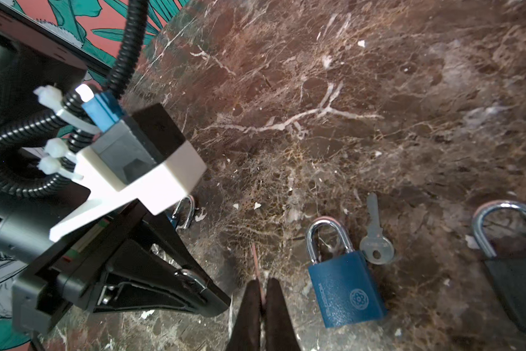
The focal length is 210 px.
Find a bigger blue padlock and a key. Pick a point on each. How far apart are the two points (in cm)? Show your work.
Bigger blue padlock: pixel (349, 299), depth ≈ 12.7 cm
Key: pixel (376, 247), depth ≈ 13.6 cm
Difference in the image plane ≈ 3.4 cm
Depth difference = 13.6 − 12.7 = 0.9 cm
Straight-line distance = √(difference in the image plane² + depth difference²) = √(3.4² + 0.9²) = 3.5 cm
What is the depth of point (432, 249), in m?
0.120
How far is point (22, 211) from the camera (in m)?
0.129
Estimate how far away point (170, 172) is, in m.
0.102
